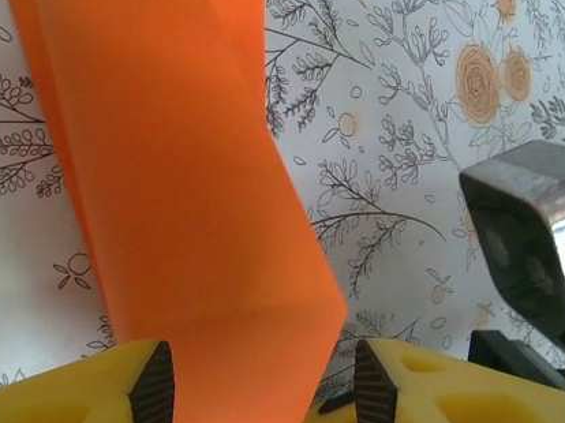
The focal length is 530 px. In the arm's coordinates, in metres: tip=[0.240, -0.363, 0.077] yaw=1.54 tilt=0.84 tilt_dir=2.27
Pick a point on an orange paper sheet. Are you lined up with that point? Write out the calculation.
Orange paper sheet: at (145, 47)
Spot straight below the gripper: (116, 311)
Offset right in the image ≈ -0.012 m (measured in the arm's xy plane; from this camera angle, the point appears right of the landing spot)
Offset up in the image ≈ 0.059 m
Image right, in the arm's axes = (cos(yaw), sin(yaw)) = (cos(1.54), sin(1.54)) = (0.031, 1.000)
Image up, in the arm's axes = (-sin(yaw), cos(yaw)) = (-1.000, 0.031)
Move = offset right × image right + offset up × image up = -0.012 × (0.031, 1.000) + 0.059 × (-1.000, 0.031) = (-0.059, -0.010) m
Target = tip + move = (0.240, -0.363) + (-0.059, -0.010) = (0.181, -0.373) m
Length of the move = √((-0.059)² + (-0.010)²) = 0.060 m
Lined up (within 0.02 m)? 0.060 ≥ 0.02, so no
